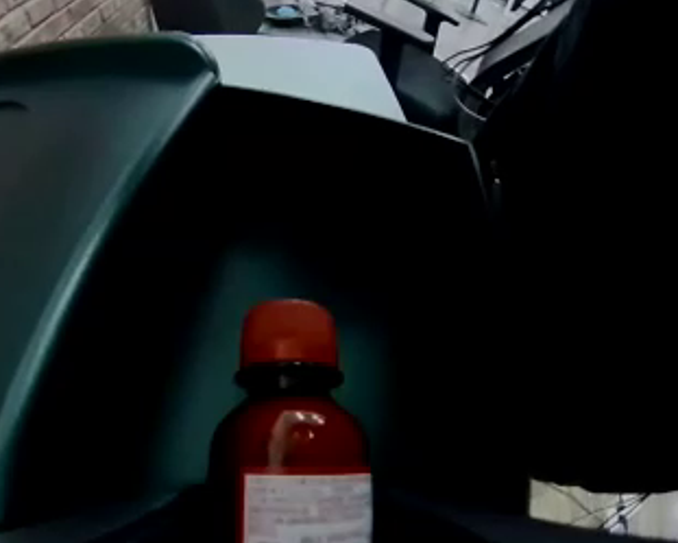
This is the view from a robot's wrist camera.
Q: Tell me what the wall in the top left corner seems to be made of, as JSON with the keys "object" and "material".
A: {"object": "wall", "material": "brick"}
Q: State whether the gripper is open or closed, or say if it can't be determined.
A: It can't be determined, because no gripper fingers can be clearly made out.
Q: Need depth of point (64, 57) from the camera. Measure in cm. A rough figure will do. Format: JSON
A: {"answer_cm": 9}
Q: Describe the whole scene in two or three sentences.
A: A reddish-brown bottle with a red cap and a pale printed label stands in the foreground against a dark green, curved surface. A large black shape fills the right side of the view. Behind them are a pale flat surface, part of a brick wall, and a cluttered area with dark furniture and cables.
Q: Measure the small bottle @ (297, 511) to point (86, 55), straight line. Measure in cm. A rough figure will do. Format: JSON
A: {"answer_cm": 17}
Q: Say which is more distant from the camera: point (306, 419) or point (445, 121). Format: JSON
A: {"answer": "point (445, 121)"}
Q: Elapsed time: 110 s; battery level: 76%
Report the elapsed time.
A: 110 s
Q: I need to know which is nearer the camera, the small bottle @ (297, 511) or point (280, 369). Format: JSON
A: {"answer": "small bottle @ (297, 511)"}
